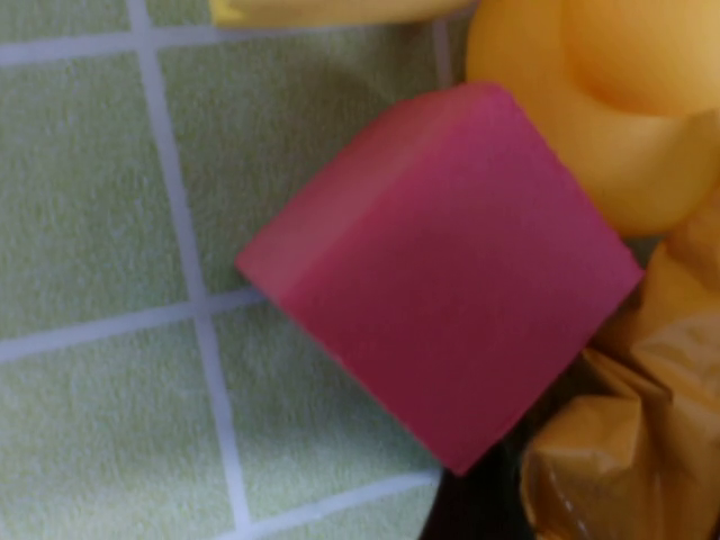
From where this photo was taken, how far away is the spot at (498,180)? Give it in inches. 3.3 inches
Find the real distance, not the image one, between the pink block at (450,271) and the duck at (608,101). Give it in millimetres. 37 millimetres
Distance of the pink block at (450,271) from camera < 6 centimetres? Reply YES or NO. NO
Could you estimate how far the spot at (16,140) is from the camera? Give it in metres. 0.099 metres
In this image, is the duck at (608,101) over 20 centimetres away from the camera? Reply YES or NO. NO
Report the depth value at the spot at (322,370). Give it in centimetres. 12.0 centimetres
